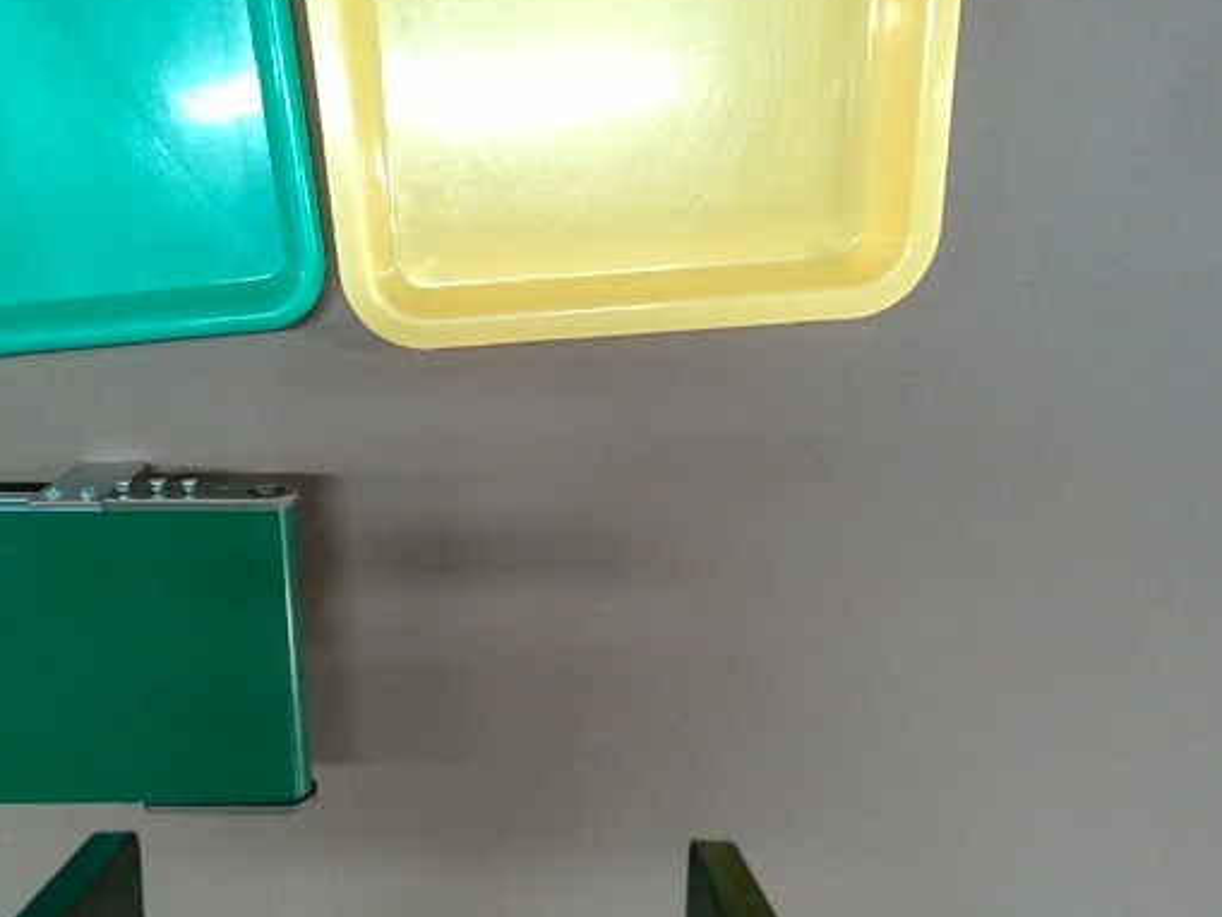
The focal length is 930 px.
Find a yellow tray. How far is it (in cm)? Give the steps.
Position in the image: (603, 138)
Endpoints: (327, 146), (947, 146)
Apparent span = 947 − 327 = 620 px
Actual span ≈ 26.5 cm
Distance from the camera = focal length × actual span / apparent span = 930 × 26.5 / 620 = 39.8 cm
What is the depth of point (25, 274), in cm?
43.2
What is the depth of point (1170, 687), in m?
0.513
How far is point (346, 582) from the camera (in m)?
0.486
